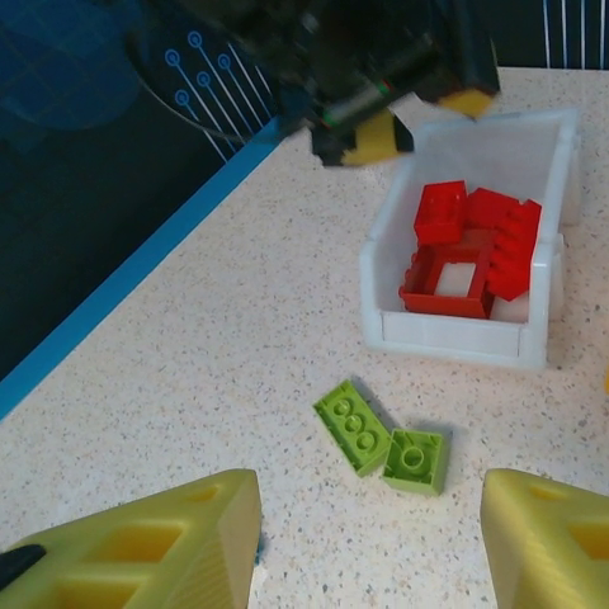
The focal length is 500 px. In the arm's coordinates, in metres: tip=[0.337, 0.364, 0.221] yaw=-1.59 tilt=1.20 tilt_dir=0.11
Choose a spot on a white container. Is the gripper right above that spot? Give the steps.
White container: pixel (462, 338)
Where the gripper would land: below the picture
Offset right in the picture ≈ 0.006 m
Offset up in the picture ≈ 0.154 m
Picture right, in the arm's axes = (cos(yaw), sin(yaw)) = (cos(-1.59), sin(-1.59)) = (-0.019, -1.000)
Picture up, in the arm's axes = (-sin(yaw), cos(yaw)) = (1.000, -0.019)
Move = offset right × picture right + offset up × picture up = 0.006 × (-0.019, -1.000) + 0.154 × (1.000, -0.019) = (0.154, -0.009) m
New position = tip + move = (0.337, 0.364) + (0.154, -0.009) = (0.491, 0.355) m
Length of the move = √(0.154² + (-0.009)²) = 0.154 m
Lined up (within 0.02 m)? 0.154 ≥ 0.02, so no
